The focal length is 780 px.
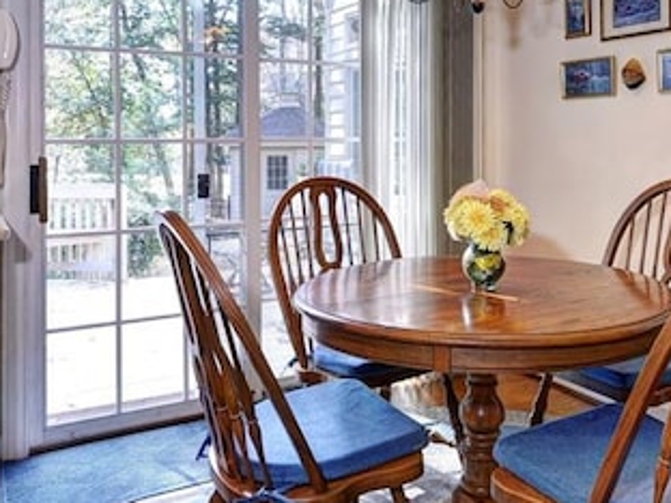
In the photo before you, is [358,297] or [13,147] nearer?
[358,297]

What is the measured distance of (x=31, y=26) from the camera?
3066 mm

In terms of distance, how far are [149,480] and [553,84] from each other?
8.21 feet

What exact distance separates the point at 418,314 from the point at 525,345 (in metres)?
0.31

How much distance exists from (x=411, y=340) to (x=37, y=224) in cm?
197

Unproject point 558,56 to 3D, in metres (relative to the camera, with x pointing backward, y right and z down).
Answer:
(-3.67, 1.07, -0.94)

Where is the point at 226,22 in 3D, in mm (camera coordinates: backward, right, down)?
(-3441, -460, -991)

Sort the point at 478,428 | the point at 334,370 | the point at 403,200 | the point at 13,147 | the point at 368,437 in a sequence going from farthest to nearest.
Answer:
the point at 403,200
the point at 13,147
the point at 334,370
the point at 478,428
the point at 368,437

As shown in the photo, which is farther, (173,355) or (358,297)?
(173,355)

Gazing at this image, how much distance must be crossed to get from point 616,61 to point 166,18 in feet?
6.31

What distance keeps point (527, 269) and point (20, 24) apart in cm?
208

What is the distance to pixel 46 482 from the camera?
2897 mm

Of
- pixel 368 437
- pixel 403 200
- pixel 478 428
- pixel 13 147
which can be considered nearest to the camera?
pixel 368 437

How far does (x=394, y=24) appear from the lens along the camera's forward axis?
3714 mm

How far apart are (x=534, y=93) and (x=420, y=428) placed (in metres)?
2.48

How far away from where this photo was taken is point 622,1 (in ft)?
10.6

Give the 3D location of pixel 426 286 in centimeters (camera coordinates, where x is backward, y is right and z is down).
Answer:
(-220, 26, 10)

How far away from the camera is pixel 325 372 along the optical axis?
8.35ft

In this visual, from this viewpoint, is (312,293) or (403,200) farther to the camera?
(403,200)

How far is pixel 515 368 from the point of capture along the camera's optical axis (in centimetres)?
164

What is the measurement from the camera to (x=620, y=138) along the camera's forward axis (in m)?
3.32

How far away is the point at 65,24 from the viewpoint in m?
3.16

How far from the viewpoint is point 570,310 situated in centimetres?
184
